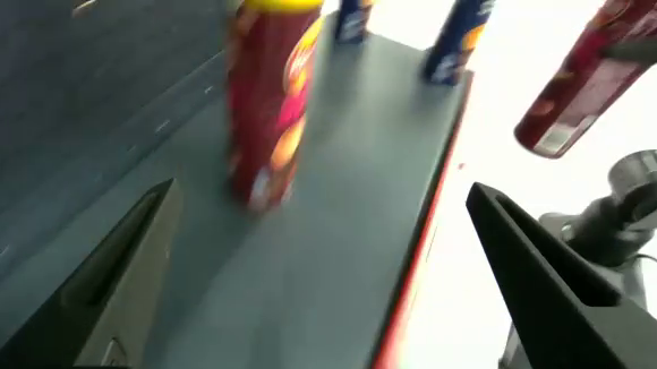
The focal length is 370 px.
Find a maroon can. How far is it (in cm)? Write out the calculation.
Location: (591, 79)
Endpoints: (566, 56), (620, 94)
Apparent span = √((620 − 566)² + (94 − 56)²) = 66 px
True span ≈ 6.1 cm
Distance = focal length × true span / apparent span = 370 × 6.1 / 66 = 34.2 cm
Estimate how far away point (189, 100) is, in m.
0.435
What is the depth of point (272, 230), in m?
0.358
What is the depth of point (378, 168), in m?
0.429
